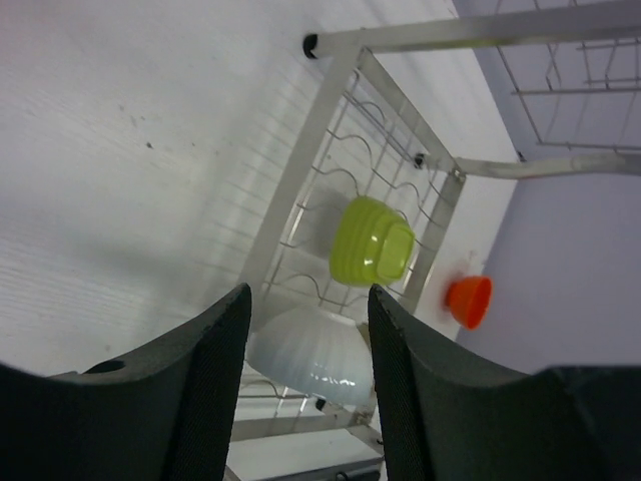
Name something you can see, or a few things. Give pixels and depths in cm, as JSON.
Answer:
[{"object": "white bowl", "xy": [312, 353], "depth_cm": 31.0}, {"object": "lime-green bowl", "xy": [373, 242], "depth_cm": 39.3}]

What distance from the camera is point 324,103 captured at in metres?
0.34

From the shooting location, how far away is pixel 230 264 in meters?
0.38

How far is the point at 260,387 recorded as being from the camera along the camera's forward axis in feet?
1.50

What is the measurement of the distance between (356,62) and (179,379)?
1.051 ft

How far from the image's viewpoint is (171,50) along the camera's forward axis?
293 millimetres

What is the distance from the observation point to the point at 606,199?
83.4 centimetres

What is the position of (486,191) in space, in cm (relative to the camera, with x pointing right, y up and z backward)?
(32.7, 10.6, -79.8)

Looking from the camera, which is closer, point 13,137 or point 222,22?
point 13,137

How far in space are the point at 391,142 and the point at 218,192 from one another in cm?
26.2

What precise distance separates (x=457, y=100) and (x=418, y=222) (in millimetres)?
205

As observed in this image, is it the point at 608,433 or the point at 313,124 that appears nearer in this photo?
the point at 608,433

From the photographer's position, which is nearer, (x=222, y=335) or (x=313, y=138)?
(x=222, y=335)

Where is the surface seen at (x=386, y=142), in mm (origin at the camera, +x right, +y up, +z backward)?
(76, 130, -502)

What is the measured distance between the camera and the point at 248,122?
0.36m

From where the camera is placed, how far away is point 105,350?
0.31 metres

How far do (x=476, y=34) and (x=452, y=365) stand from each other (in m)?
0.28

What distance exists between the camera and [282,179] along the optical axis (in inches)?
13.41
